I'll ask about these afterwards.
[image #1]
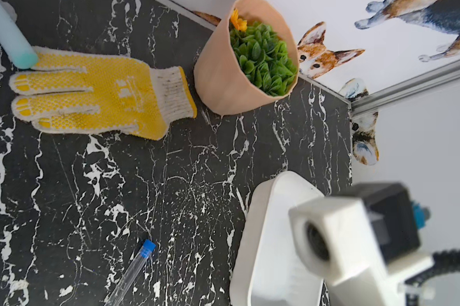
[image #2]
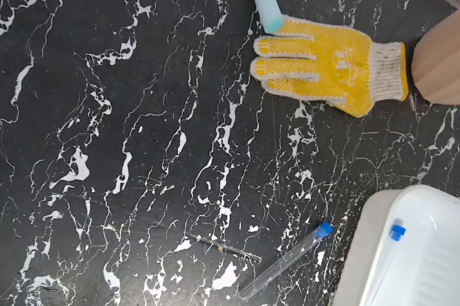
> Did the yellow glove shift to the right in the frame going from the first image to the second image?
yes
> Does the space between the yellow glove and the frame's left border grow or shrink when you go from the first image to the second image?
grow
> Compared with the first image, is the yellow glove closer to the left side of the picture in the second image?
no
